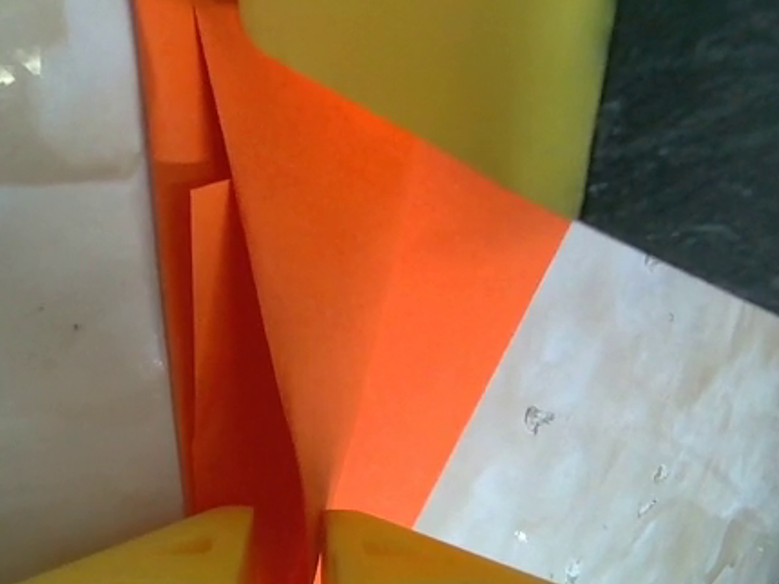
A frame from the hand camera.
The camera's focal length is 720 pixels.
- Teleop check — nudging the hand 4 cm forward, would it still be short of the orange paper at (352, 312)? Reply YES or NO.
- NO
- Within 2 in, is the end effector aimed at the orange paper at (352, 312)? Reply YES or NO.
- YES
